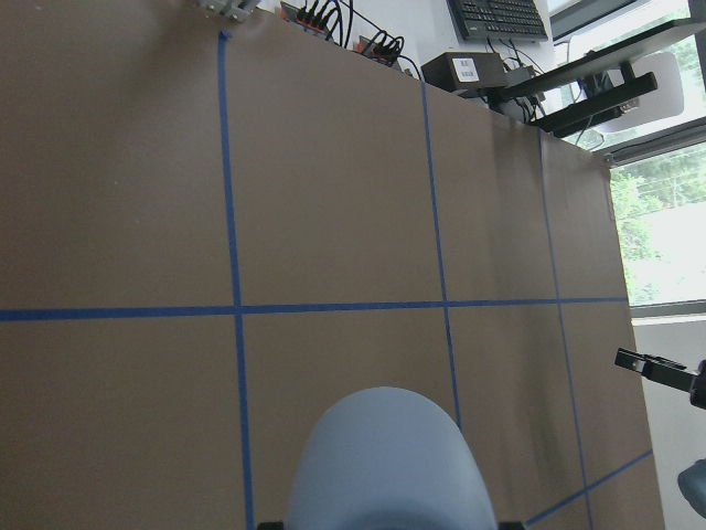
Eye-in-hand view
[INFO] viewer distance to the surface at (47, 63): 50.8 centimeters
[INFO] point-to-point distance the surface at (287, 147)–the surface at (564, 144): 86.2 centimeters
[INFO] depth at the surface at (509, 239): 104.0 centimeters
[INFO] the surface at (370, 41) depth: 94.8 centimeters
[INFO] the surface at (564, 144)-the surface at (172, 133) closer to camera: the surface at (172, 133)
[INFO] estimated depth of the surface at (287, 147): 69.4 centimeters
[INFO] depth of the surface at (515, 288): 102.9 centimeters
